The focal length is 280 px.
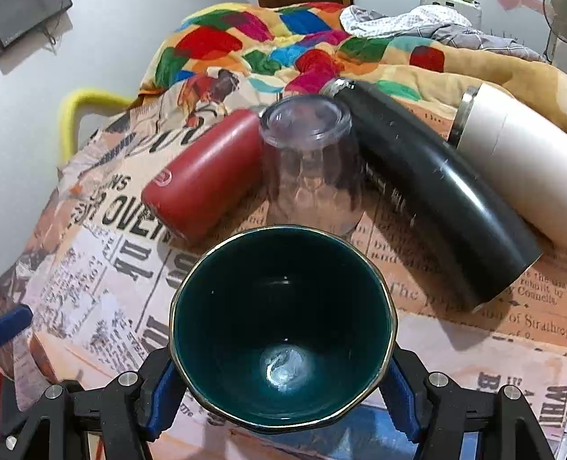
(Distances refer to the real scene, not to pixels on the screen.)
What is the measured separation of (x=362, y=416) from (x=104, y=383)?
0.648 feet

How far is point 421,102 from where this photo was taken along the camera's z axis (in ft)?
1.382

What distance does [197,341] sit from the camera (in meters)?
0.093

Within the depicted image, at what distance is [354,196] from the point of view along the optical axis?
17.9 centimetres

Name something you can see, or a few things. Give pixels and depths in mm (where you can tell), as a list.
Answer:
- white tumbler (530, 168)
- black bottle (430, 186): 142 mm
- dark green cup (283, 339): 126 mm

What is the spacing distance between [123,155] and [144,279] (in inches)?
16.95

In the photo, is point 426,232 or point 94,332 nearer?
point 426,232

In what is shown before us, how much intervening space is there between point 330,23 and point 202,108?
2.027 ft

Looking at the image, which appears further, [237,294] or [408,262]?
[408,262]

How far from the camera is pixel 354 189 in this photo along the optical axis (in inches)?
6.86

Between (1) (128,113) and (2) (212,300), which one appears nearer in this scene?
(2) (212,300)

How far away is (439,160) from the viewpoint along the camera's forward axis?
14.3 centimetres

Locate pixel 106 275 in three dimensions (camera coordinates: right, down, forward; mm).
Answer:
(-170, 40, 224)

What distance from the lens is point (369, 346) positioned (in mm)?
89

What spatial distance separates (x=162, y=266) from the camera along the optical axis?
214 mm

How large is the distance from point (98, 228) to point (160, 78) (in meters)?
0.568

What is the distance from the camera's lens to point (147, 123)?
570 mm

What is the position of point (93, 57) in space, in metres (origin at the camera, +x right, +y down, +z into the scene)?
(-0.928, -0.889, 0.927)
